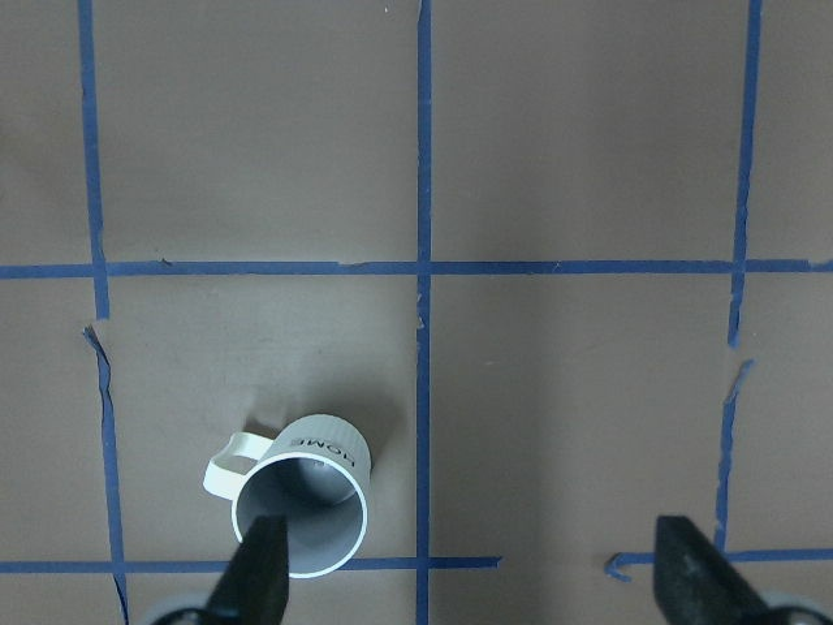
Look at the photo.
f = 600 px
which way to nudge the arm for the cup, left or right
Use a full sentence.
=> From the hand's current position, the cup is to the left.
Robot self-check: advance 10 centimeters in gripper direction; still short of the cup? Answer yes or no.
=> yes
